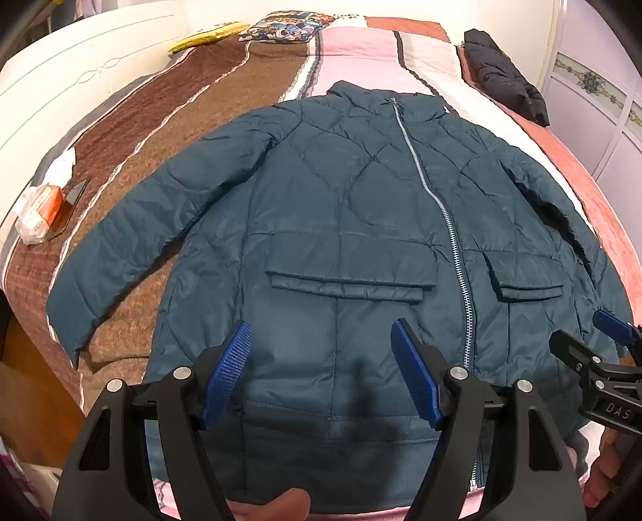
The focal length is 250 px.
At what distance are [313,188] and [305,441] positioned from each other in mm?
226

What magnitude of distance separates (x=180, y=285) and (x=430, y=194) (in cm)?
27.7

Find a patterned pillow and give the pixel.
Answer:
[289, 26]

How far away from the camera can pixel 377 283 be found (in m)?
0.186

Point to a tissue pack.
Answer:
[39,207]

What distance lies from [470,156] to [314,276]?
340 millimetres

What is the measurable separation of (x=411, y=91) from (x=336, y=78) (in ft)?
0.660

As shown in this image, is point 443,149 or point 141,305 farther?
point 443,149

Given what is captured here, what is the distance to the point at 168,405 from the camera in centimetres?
5.4

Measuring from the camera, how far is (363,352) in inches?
6.53

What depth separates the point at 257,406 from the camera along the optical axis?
0.142 meters

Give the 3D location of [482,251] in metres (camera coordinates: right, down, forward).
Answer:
(0.170, -0.015, 0.217)

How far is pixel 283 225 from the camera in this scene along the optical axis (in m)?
0.219

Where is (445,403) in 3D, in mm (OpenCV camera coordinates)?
(40, 43, 61)

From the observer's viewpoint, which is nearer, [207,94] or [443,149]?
[443,149]

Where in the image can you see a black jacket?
(504, 75)

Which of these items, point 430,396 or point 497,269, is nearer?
point 430,396

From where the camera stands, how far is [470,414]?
0.169 feet

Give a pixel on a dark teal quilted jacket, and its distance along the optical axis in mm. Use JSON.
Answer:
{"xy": [342, 224], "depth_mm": 220}

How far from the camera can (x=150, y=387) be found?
6.6cm

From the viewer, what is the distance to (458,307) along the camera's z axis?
18.5 centimetres
